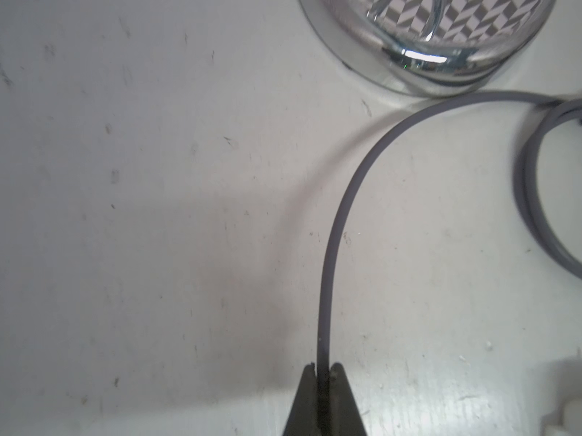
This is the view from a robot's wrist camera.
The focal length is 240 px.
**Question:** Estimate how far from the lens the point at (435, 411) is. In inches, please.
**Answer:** 4.5

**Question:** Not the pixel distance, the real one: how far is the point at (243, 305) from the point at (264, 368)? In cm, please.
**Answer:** 3.1

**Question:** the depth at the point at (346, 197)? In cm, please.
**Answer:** 12.8

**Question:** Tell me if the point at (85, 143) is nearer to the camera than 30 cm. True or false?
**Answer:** True.

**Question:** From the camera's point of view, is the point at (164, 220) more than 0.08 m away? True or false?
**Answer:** True.

